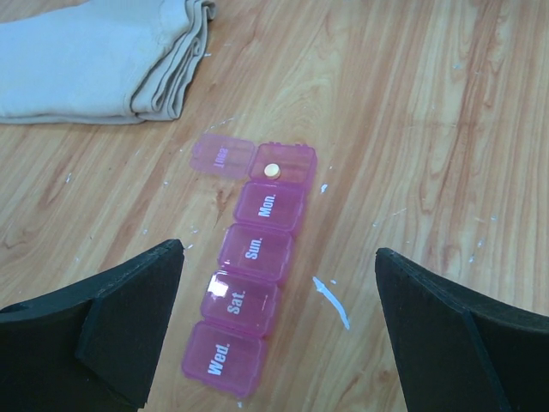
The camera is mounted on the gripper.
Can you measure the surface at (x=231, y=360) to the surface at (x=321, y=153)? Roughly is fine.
14cm

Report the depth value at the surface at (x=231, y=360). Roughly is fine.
16cm

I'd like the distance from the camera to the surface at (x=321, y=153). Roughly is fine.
23cm

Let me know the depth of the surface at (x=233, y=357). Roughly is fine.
16cm

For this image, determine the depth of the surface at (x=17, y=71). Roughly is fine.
33cm

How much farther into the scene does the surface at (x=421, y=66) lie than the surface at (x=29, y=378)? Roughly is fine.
18cm

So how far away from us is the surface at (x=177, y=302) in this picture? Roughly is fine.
21cm

